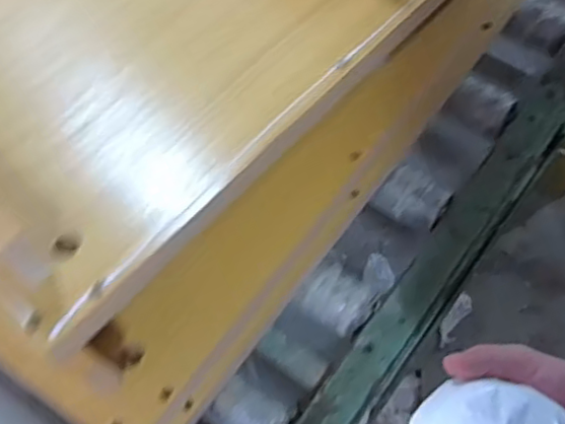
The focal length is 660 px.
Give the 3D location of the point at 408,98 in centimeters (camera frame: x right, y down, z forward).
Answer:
(14.3, -12.5, 72.2)

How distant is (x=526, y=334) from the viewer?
1.369m

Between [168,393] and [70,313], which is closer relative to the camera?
[70,313]

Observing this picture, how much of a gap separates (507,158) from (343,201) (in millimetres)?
204

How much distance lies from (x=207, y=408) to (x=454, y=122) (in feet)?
1.378

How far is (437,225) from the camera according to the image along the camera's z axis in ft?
2.358

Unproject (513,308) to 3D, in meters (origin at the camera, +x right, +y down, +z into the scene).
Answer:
(0.516, 0.214, 1.385)

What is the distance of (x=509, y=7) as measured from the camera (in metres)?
0.785

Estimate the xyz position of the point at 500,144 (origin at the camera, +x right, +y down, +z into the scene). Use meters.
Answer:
(0.259, -0.079, 0.746)

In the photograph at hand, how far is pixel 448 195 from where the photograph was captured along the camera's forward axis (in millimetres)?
728

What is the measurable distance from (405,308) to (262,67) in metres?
0.299

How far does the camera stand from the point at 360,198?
0.707m

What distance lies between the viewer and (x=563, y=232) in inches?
55.89

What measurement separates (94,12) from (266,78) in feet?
0.578

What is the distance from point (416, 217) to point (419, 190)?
0.031 m

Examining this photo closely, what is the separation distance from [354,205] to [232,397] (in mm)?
235

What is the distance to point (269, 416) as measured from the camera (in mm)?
668

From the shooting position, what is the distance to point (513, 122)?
2.473 ft

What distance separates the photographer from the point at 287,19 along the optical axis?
0.711 meters
